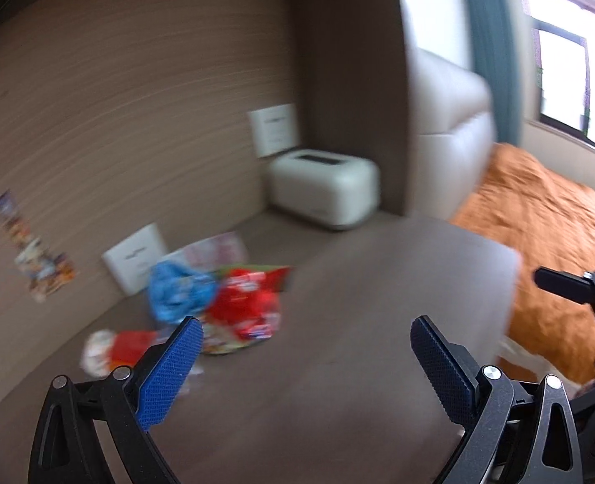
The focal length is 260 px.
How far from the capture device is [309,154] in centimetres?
43.7

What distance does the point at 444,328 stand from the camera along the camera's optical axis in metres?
0.233

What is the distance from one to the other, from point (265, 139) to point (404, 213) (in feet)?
0.891

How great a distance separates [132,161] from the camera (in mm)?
282

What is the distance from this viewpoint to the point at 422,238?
0.362 meters

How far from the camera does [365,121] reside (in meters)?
0.372

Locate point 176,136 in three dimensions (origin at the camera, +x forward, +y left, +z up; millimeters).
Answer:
(316, 173, 151)

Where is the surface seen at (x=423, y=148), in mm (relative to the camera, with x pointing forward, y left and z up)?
(542, -305, 231)

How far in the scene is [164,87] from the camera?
26.9 centimetres

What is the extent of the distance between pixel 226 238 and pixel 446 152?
607mm

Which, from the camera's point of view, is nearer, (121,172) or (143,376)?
(143,376)

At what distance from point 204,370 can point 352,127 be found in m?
0.412

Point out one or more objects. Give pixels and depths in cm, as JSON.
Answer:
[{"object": "table", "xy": [345, 346], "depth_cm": 24.0}, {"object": "wrappers", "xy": [220, 304], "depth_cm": 24.6}, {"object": "white box", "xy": [324, 187], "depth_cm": 36.6}]

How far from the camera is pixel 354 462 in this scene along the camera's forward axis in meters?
0.144

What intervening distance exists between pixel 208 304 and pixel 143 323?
0.126 meters

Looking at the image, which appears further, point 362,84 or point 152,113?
point 362,84

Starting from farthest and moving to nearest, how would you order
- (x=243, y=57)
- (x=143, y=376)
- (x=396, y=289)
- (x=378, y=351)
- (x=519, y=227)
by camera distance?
(x=519, y=227), (x=243, y=57), (x=396, y=289), (x=378, y=351), (x=143, y=376)

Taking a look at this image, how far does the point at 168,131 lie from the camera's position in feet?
0.994
